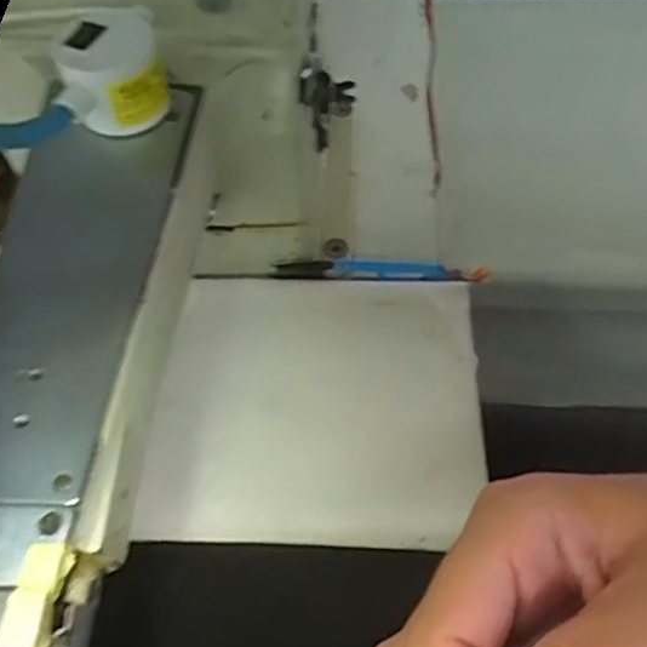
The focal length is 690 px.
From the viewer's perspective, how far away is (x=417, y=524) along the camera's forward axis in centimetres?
31.9

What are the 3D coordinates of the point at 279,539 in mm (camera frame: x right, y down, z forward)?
(-20, 99, 320)

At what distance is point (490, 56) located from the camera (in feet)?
3.517

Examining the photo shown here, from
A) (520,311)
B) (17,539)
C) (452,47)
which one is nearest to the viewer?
(17,539)

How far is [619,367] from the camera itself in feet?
2.592

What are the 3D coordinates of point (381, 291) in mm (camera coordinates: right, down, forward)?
(32, -18, 377)

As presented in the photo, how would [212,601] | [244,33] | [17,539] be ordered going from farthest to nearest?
[212,601]
[244,33]
[17,539]

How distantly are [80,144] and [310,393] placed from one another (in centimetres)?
15.8

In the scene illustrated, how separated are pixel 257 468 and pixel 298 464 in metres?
0.020

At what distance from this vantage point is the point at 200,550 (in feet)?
1.054

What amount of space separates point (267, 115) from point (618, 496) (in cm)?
20.9

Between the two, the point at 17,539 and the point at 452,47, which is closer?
the point at 17,539

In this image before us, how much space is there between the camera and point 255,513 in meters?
0.325

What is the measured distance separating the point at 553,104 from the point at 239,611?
1.079 metres

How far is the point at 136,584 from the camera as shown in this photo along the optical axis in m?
0.318

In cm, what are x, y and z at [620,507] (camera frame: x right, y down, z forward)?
(8.2, 5.0, 18.8)

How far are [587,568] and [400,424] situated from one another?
0.164 metres

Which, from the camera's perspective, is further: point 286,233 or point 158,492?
point 286,233

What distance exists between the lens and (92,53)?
0.246 m

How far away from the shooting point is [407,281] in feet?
1.298

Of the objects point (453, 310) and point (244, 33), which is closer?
point (244, 33)

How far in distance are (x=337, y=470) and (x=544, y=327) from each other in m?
0.447

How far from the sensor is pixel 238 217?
0.357 meters
